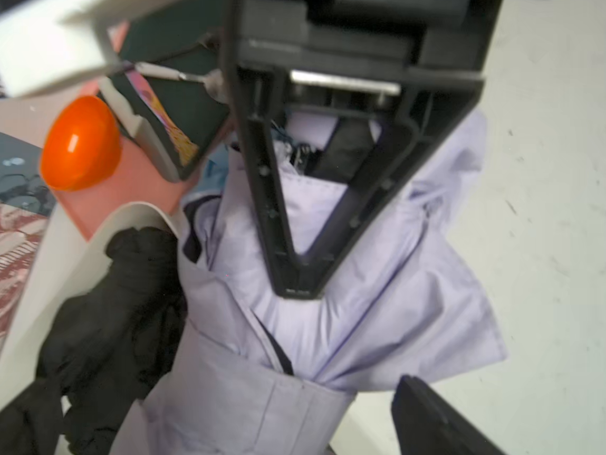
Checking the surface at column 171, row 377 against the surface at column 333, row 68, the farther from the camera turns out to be the surface at column 171, row 377.
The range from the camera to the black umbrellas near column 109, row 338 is 292 mm.
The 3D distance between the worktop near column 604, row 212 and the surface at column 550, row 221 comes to 26 mm.
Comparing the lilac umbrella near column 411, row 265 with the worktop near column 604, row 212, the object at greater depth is the worktop.
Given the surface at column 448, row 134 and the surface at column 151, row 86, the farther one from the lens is the surface at column 151, row 86.
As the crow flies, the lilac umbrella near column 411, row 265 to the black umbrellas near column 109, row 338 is 273 mm.
